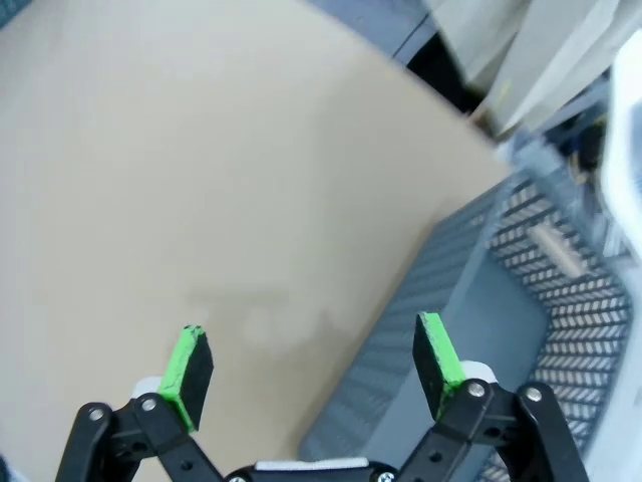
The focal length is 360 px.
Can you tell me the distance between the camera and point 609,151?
1.700 feet

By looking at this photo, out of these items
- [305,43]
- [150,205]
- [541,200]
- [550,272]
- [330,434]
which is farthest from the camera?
[305,43]

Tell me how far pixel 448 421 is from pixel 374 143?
318mm

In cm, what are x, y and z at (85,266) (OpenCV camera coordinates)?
(-20.3, 1.5, 27.0)

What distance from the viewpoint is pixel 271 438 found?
28.4cm

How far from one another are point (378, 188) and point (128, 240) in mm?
238

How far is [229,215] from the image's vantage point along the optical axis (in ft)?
1.019

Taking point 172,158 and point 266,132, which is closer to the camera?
point 172,158

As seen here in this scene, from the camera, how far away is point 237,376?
288 mm

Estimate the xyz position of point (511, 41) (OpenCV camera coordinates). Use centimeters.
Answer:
(28.0, -30.5, 42.3)

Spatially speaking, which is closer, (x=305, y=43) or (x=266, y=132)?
(x=266, y=132)

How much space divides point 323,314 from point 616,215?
0.557 metres

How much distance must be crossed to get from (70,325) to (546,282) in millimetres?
470

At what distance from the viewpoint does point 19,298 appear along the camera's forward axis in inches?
9.69

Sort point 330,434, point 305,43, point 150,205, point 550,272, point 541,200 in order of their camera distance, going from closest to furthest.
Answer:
point 330,434
point 541,200
point 150,205
point 550,272
point 305,43

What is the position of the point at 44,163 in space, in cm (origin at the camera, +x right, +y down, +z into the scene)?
(-26.6, -8.3, 27.2)

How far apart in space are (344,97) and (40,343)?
0.382m

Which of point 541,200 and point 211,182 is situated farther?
point 211,182

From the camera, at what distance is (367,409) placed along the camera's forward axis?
0.222 meters

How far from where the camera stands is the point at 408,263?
0.345 m

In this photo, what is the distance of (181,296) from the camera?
0.945ft

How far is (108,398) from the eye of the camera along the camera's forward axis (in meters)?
0.255

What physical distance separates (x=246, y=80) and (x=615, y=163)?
663 mm
